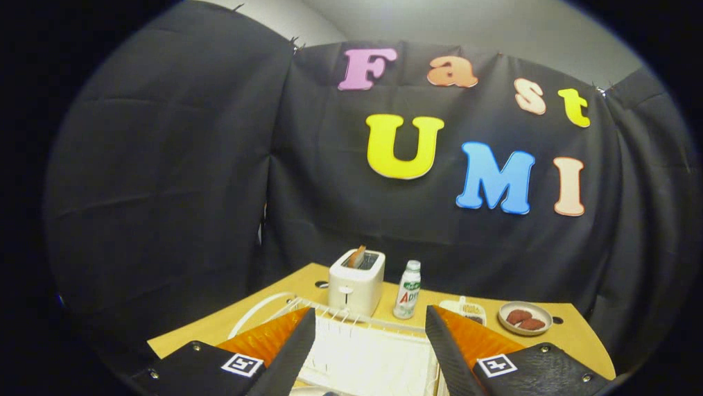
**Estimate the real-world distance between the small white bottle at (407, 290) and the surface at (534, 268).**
Approximately 66.5 centimetres.

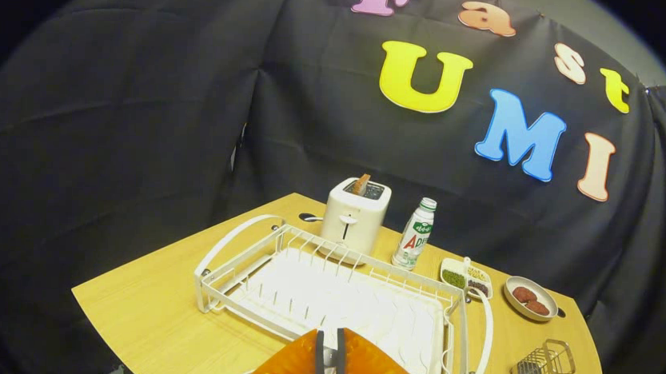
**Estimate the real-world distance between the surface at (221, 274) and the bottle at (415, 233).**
Approximately 39.8 centimetres.

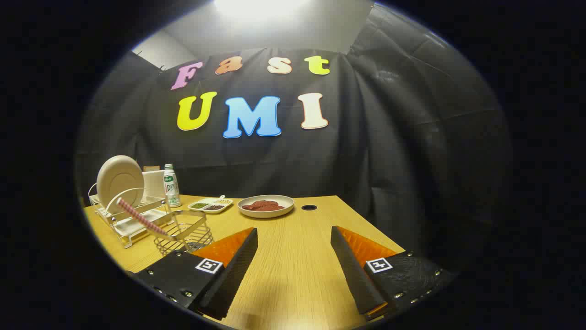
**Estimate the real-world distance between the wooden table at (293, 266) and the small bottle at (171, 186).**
Approximately 55.7 centimetres.

